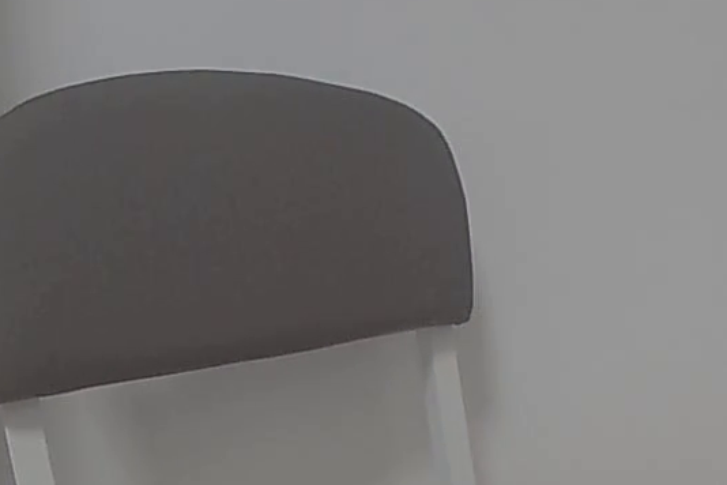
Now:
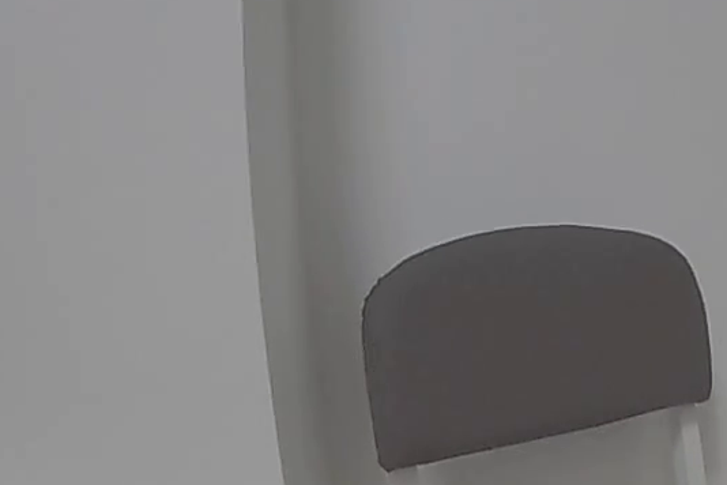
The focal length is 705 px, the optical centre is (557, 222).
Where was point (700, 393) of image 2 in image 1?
[458, 309]
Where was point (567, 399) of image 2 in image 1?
[258, 310]
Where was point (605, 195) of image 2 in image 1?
[347, 57]
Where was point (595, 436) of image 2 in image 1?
[328, 369]
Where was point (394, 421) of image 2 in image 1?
out of view
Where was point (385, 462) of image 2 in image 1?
out of view
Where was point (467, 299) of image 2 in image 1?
[110, 158]
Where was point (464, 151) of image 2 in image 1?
out of view
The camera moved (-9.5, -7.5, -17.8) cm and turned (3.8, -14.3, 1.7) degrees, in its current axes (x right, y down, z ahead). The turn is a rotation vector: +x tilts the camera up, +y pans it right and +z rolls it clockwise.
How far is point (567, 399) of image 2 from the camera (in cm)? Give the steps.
Match in image 1: (258, 310)
Lens distortion: too large to triangulate
Depth by eye ≈ 68.0 cm
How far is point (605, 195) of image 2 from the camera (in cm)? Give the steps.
Match in image 1: (347, 57)
Lens distortion: too large to triangulate
Depth by eye ≈ 85.9 cm
